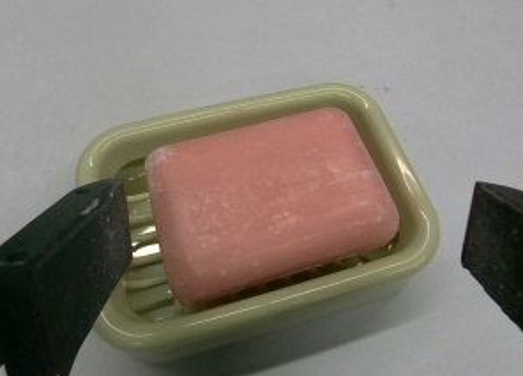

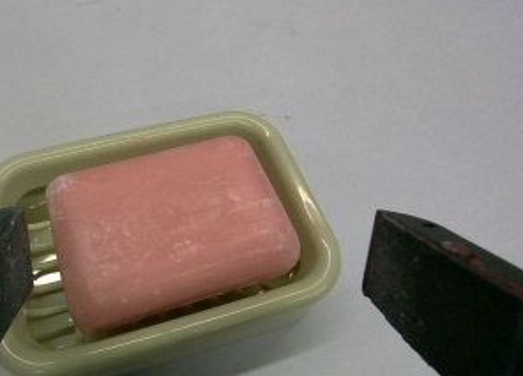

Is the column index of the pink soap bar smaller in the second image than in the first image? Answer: yes
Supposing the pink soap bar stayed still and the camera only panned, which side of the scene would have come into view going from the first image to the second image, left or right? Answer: right
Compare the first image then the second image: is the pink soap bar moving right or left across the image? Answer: left
